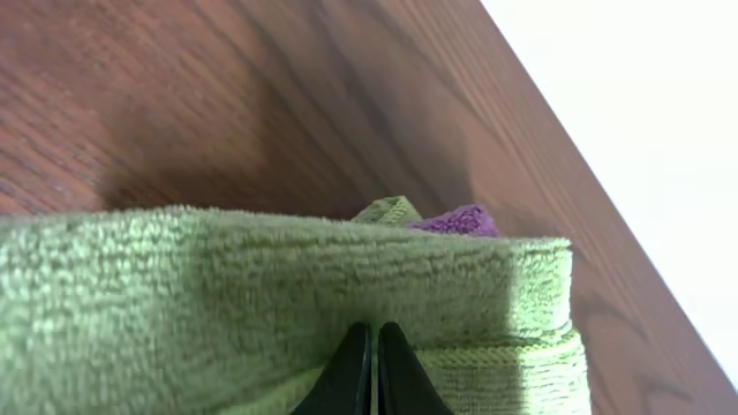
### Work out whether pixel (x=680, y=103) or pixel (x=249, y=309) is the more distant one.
pixel (x=680, y=103)

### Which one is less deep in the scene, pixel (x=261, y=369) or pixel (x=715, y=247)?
pixel (x=261, y=369)

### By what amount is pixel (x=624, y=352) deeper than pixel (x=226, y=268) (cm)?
20.5

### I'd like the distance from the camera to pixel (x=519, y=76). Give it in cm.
25.9

